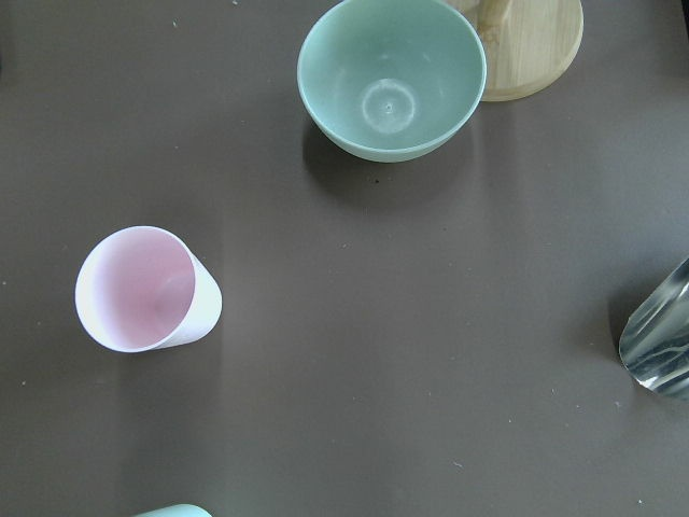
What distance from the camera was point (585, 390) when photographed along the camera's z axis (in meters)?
0.349

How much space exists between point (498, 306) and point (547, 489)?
4.98 inches

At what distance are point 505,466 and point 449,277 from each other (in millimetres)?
136

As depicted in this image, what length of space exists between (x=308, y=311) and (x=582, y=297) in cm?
20.2

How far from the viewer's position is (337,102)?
39.3cm

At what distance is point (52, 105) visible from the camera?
1.413ft

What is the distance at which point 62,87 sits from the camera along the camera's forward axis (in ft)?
1.425

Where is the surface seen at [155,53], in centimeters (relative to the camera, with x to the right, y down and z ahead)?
(-16.7, -17.9, 43.7)

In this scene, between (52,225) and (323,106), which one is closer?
(323,106)

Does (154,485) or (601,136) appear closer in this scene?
(154,485)

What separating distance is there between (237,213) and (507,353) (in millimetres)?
231

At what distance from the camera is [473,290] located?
37.0cm

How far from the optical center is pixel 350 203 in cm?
39.2

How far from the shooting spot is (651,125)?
39.2 centimetres

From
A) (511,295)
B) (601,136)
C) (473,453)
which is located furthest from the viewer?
(601,136)

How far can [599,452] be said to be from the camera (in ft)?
1.110

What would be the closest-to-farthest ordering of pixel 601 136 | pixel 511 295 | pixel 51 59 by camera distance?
pixel 511 295
pixel 601 136
pixel 51 59

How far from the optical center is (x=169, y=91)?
42.7 cm

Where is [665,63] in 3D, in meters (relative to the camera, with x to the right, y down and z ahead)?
(0.261, -0.158, 0.404)

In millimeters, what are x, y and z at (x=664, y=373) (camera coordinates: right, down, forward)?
(216, 79, 335)

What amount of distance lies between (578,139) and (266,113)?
25.3 centimetres

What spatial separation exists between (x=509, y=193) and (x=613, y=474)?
210 mm

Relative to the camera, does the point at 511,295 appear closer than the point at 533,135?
Yes
